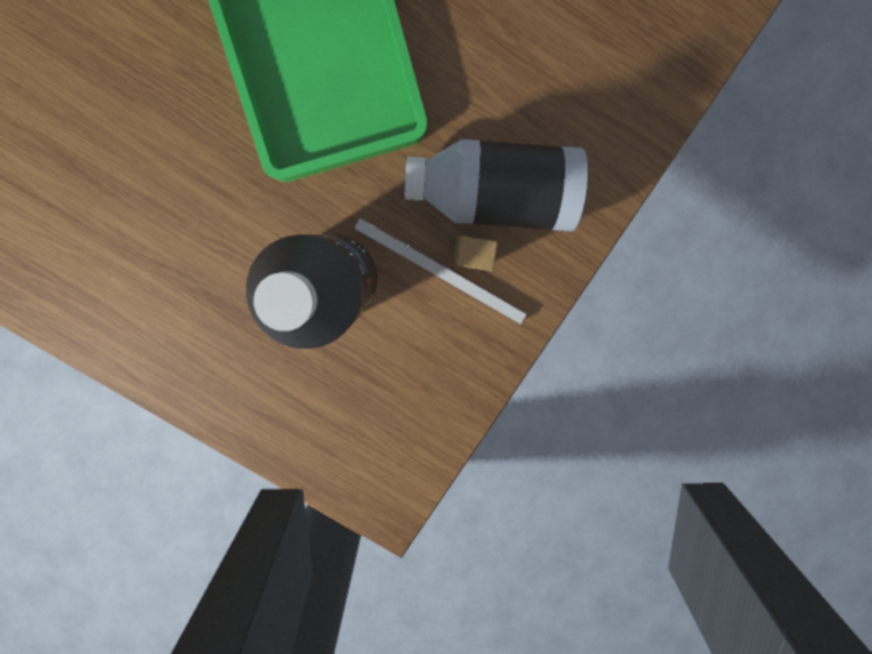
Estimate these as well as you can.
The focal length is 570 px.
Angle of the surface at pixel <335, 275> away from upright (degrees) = 34
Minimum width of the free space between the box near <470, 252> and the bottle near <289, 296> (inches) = 2.4
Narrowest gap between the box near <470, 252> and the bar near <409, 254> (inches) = 0.3
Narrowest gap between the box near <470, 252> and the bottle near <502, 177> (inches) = 0.4
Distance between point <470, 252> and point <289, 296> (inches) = 5.6
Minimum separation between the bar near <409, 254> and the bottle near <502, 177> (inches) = 1.3
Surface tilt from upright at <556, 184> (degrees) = 90
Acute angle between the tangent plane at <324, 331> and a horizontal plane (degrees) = 56
